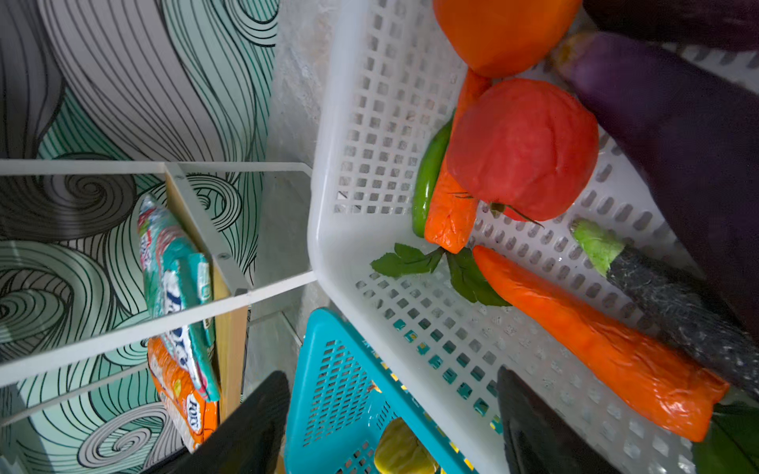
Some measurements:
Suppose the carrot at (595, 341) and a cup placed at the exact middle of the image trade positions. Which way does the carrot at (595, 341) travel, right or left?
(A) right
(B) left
B

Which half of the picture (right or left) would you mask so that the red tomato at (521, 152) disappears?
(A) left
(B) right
B

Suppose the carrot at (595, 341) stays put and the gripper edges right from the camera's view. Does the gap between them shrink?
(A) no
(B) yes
B

